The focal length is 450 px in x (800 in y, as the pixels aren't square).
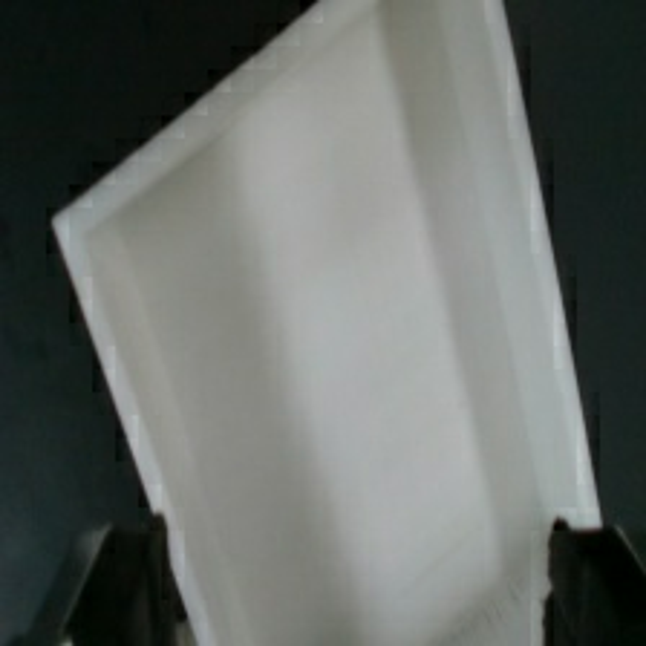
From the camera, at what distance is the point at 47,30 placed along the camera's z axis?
195 millimetres

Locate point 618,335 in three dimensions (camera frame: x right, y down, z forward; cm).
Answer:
(16.1, 0.6, 25.4)

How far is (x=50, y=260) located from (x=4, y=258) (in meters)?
0.02

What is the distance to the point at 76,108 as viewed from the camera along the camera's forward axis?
0.655ft

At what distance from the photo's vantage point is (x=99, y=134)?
0.20 m

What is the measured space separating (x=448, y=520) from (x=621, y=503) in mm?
125

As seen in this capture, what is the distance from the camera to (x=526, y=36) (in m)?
0.23

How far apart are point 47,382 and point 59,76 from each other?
0.254 ft

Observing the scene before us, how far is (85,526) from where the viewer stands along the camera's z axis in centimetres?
21.9

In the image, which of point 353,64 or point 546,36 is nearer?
point 353,64

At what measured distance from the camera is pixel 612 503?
0.26 m

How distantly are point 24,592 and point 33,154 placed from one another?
0.12m

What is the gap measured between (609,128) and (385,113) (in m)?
0.13

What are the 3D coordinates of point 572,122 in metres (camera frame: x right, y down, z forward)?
(0.126, -0.057, 0.236)

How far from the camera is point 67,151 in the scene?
201 mm

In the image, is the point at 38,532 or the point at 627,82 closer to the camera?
the point at 38,532

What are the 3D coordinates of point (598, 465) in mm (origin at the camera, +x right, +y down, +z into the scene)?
(154, 47, 260)

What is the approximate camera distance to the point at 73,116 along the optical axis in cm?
20.0

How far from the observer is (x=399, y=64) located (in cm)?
19.0

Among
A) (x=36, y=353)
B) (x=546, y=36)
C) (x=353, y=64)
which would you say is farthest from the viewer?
(x=546, y=36)

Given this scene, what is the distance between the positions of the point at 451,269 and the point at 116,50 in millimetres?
157

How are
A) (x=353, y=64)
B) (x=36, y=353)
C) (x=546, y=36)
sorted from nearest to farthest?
(x=353, y=64) < (x=36, y=353) < (x=546, y=36)
